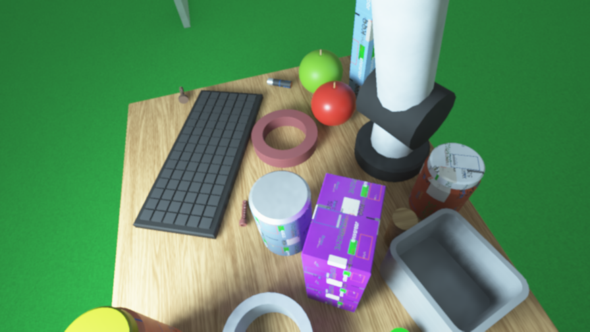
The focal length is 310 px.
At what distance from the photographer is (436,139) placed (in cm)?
155.5

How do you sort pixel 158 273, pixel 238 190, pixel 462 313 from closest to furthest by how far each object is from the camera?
pixel 462 313
pixel 158 273
pixel 238 190

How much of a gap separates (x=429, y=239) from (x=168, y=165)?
42.1 cm

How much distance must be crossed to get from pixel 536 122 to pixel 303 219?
1728 millimetres

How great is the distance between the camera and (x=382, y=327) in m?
0.379

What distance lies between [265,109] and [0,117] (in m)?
2.126

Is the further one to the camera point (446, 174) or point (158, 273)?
point (158, 273)

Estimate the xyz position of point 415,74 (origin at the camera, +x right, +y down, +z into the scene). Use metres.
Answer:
(0.128, -0.097, 0.333)

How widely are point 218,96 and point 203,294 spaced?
0.370m

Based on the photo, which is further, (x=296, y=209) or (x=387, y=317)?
(x=387, y=317)

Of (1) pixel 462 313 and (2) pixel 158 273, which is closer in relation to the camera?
(1) pixel 462 313

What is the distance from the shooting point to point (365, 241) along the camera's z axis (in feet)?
0.904

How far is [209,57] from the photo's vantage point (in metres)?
2.081

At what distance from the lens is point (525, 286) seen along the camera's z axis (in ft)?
1.059

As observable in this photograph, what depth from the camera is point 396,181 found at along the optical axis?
48.8cm

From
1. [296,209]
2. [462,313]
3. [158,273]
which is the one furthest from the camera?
[158,273]

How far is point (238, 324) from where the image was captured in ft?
1.150

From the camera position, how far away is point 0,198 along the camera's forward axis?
5.007 feet

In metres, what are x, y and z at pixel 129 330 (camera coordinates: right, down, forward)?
(-0.139, 0.138, 0.263)

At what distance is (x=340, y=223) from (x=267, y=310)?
17.7cm

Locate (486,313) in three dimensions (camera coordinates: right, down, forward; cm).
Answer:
(21.2, 16.3, 34.5)

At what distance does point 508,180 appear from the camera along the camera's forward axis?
4.587ft

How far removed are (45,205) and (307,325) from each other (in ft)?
5.441
